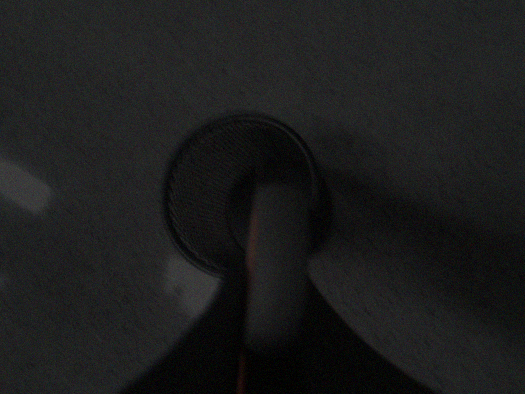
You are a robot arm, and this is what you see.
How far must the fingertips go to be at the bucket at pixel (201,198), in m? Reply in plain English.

From the fingertips, the distance to the bucket at pixel (201,198) comes to 0.151 m.

